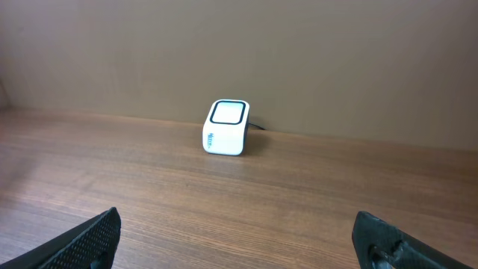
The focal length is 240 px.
How far laterally do the gripper fingers have to travel to be aligned with the scanner?
To be in line with the scanner, the fingertips should slide 2.6 cm to the left.

How far is the scanner from where the picture was taken?
The distance from the camera to the scanner is 51.4 cm.

